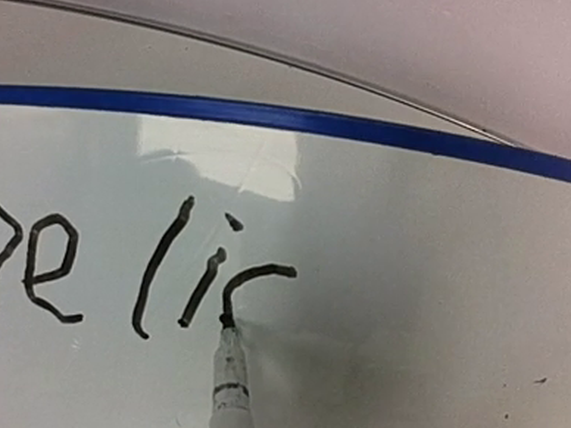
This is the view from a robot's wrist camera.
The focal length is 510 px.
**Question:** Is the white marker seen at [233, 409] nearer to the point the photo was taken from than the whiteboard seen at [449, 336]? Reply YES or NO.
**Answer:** YES.

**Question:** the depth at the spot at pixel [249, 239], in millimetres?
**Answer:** Approx. 136 millimetres.

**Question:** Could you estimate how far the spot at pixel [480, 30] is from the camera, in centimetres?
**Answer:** Approx. 44.1 centimetres.

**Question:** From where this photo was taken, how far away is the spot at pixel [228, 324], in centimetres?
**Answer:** Approx. 14.2 centimetres.

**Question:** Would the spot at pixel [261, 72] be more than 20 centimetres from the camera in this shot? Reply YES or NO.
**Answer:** YES.

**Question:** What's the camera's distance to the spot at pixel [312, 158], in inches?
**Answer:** Approx. 5.1 inches.

